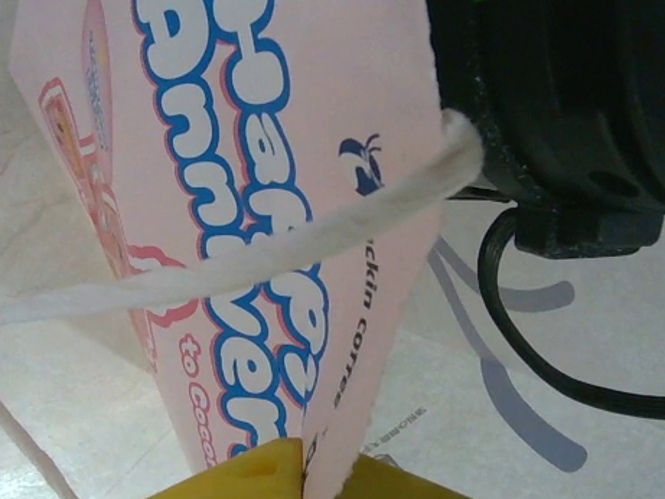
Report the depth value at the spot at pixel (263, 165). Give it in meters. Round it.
~0.09 meters
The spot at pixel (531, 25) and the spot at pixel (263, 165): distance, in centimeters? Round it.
~4 centimeters
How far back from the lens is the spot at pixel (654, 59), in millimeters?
~67 millimeters
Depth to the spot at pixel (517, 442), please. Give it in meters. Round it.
~0.49 meters
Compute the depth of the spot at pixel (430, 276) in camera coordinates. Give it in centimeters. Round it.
~43 centimeters
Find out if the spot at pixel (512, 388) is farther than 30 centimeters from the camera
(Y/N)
Y
